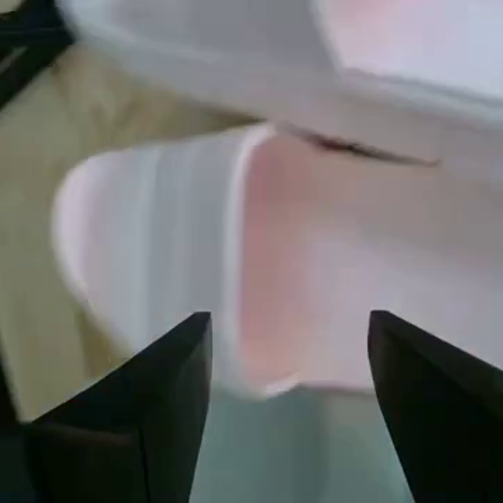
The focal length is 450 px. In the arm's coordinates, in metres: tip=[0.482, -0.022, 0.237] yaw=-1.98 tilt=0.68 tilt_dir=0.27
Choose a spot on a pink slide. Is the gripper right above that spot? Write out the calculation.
Pink slide: pixel (261, 229)
Spot straight below the gripper: (356, 327)
Offset right in the image: about -0.028 m
Offset up in the image: about 0.034 m
Image right, in the arm's axes = (cos(yaw), sin(yaw)) = (cos(-1.98), sin(-1.98)) = (-0.398, -0.917)
Image up, in the arm's axes = (-sin(yaw), cos(yaw)) = (0.917, -0.398)
Move = offset right * image right + offset up * image up = -0.028 * (-0.398, -0.917) + 0.034 * (0.917, -0.398) = (0.042, 0.012) m
New position = tip + move = (0.482, -0.022) + (0.042, 0.012) = (0.524, -0.010) m
Distance to move = sqrt(0.042^2 + 0.012^2) = 0.044 m
Lined up (within 0.02 m)? 0.044 >= 0.02, so no
